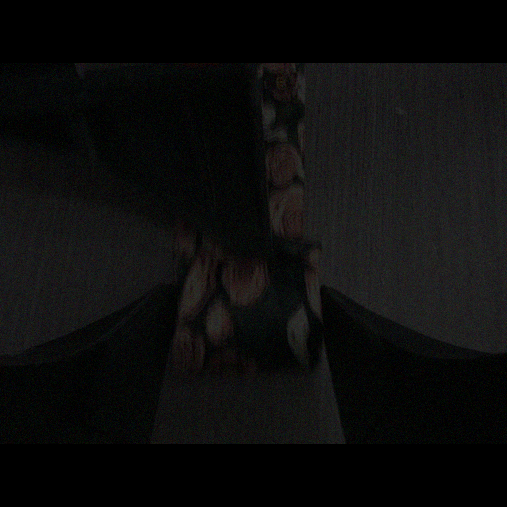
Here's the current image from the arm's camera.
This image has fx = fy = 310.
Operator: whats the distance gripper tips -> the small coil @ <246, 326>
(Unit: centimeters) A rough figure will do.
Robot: 2cm
